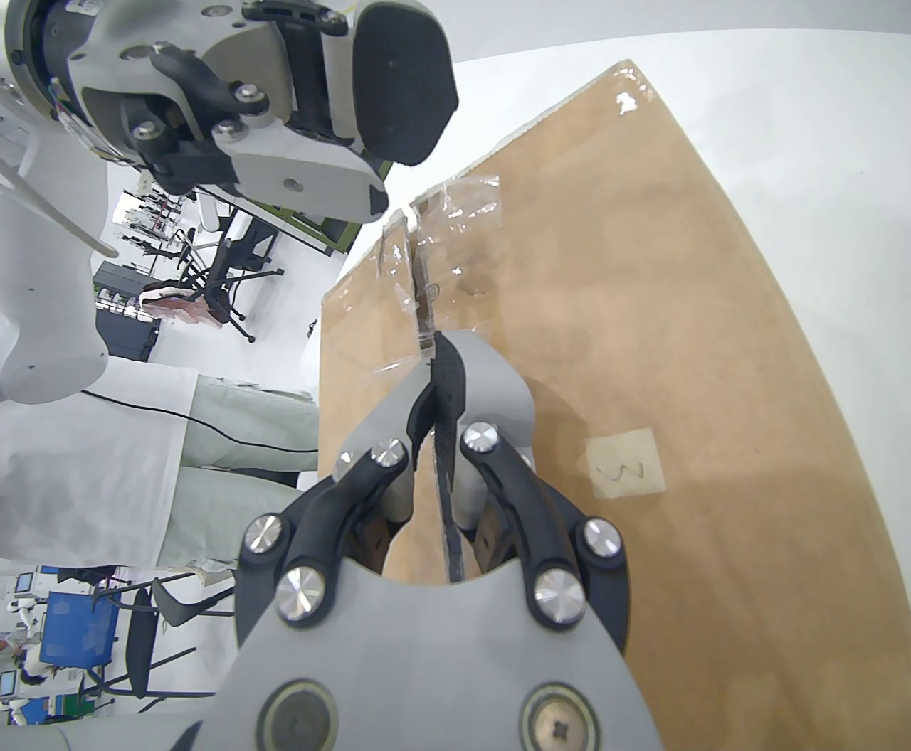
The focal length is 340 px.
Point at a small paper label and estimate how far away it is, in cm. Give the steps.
Pixel: (625, 463)
Endpoints: (588, 472), (660, 458)
Span in the image = √((660 − 588)² + (472 − 458)²) = 73 px
True span ≈ 2.1 cm
Distance from the camera = focal length × true span ÷ span in the image = 340 × 2.1 ÷ 73 = 9.8 cm
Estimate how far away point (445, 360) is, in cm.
10.8
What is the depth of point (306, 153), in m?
0.101
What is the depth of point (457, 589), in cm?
5.9
